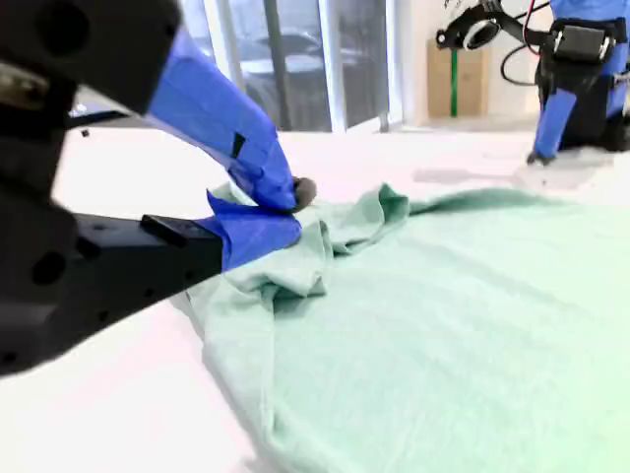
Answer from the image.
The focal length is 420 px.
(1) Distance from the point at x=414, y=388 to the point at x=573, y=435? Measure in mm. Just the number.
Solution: 52
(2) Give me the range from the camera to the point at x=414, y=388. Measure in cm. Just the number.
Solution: 16.4
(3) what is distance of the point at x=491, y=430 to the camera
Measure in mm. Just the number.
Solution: 145
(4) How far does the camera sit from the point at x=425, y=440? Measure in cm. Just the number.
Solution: 14.1
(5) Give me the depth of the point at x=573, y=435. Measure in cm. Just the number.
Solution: 14.2
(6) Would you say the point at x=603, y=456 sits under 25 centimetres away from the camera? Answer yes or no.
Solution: yes
